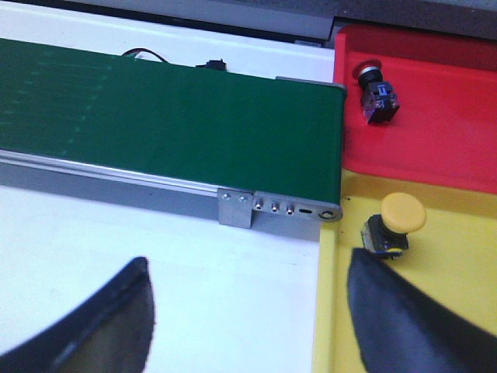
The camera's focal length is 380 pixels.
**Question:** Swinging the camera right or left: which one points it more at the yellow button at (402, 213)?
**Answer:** Right.

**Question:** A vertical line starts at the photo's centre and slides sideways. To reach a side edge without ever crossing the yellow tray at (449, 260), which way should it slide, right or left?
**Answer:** Left.

